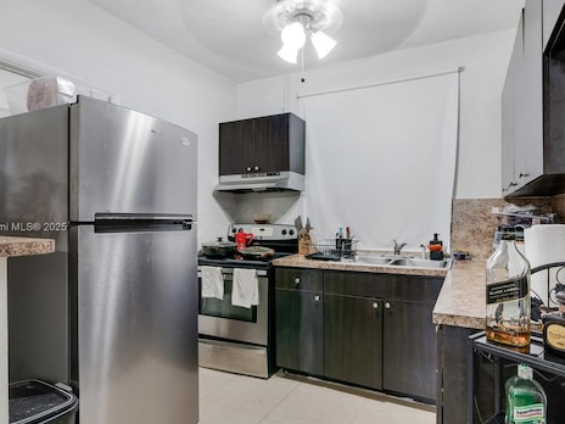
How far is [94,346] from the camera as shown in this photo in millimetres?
1412

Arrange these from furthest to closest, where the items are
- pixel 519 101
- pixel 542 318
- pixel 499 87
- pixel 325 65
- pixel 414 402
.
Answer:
1. pixel 325 65
2. pixel 499 87
3. pixel 414 402
4. pixel 519 101
5. pixel 542 318

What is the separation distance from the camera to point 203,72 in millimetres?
3332

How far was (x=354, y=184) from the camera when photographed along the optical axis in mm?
3042

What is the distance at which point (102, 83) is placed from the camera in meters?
2.44

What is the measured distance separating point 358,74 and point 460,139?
3.52ft

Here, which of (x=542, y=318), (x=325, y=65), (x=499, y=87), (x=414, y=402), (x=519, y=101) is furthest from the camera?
(x=325, y=65)

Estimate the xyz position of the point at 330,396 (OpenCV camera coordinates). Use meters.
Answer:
(0.34, 1.31, 2.31)

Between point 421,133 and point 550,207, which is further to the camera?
point 421,133

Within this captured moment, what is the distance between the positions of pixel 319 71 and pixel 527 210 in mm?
2150

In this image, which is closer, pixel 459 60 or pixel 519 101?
pixel 519 101

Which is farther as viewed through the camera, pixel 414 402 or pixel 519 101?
pixel 414 402

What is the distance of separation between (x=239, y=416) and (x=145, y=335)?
94 cm

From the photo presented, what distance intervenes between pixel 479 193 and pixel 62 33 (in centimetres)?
310

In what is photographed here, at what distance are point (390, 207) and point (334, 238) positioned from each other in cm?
59

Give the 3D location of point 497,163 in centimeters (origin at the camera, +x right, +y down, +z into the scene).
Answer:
(169, -37, 258)

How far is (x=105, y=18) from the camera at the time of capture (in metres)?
2.47

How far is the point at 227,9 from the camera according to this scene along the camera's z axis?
7.79ft

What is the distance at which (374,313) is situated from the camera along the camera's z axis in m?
2.28

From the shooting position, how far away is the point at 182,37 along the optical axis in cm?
279

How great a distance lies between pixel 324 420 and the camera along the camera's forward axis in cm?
202

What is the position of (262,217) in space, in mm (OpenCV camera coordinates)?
(-191, 62, 3365)

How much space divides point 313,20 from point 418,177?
1.44 m
